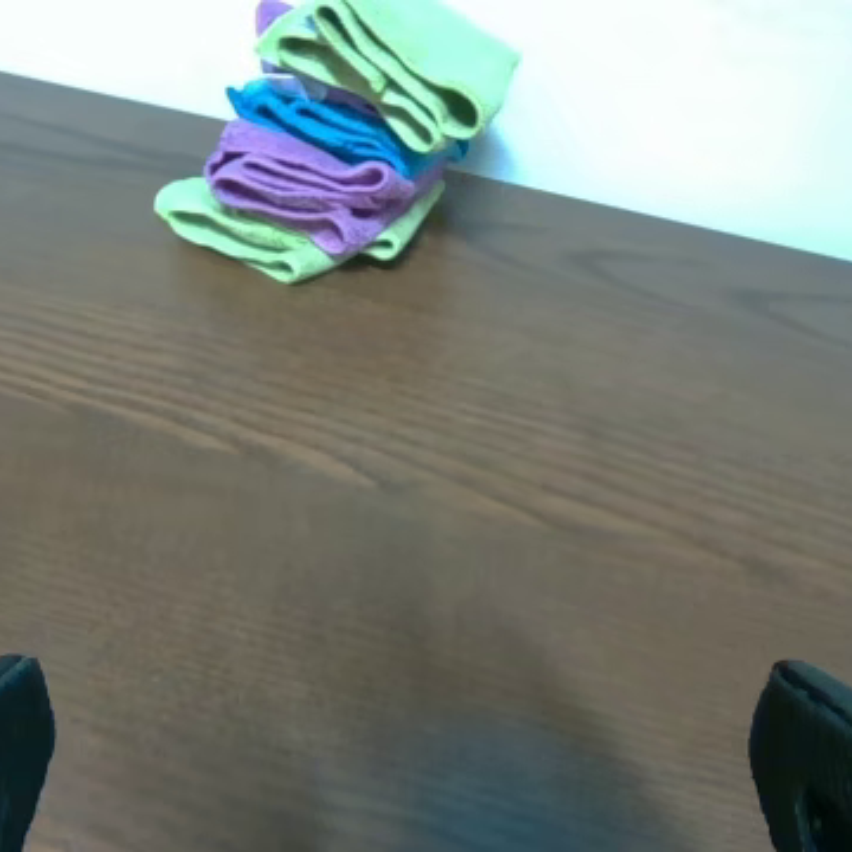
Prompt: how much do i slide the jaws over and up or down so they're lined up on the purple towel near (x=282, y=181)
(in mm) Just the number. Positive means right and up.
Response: -64, 7

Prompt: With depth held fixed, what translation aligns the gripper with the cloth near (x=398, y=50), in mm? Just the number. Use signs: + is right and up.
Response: 1, 73

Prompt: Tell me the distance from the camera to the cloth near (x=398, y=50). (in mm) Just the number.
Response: 404

